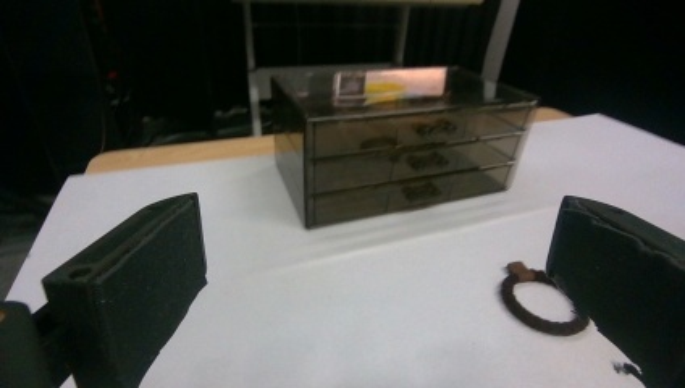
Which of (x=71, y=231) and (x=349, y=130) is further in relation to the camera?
(x=71, y=231)

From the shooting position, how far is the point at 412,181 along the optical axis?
0.33 metres

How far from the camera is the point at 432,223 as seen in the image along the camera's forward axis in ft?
1.10

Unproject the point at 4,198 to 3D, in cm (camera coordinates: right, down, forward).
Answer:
(-110.6, 1.1, 113.9)

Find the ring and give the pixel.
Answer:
(538, 299)

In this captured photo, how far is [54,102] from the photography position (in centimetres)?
114.6

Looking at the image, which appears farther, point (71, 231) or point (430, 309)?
point (71, 231)

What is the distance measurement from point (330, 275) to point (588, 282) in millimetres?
216

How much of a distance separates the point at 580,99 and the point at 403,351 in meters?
1.15

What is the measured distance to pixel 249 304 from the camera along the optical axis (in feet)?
0.81

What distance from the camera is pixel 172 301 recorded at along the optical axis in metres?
0.07

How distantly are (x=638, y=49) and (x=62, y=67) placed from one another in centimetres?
168.0

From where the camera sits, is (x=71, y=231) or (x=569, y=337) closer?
(x=569, y=337)

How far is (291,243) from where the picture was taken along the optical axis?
30.3 centimetres

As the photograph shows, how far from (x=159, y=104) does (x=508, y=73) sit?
64.14 inches

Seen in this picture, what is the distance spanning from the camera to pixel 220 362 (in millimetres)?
211

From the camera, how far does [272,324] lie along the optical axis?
23.5 centimetres

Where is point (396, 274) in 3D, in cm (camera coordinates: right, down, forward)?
(4.3, 6.3, 27.9)
